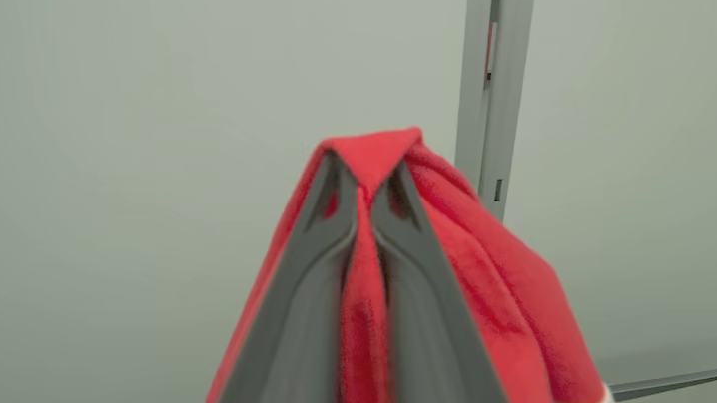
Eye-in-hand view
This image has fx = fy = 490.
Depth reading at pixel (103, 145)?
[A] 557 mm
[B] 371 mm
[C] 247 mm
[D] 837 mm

[A]

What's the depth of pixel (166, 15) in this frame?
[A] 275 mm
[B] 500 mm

[B]

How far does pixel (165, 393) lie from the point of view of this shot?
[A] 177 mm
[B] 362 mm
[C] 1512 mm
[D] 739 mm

[D]

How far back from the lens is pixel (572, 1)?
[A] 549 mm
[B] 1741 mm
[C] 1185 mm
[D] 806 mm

[A]

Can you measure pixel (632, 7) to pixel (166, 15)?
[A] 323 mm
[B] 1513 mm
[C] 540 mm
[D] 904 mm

[C]

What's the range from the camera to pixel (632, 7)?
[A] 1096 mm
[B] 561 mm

[B]

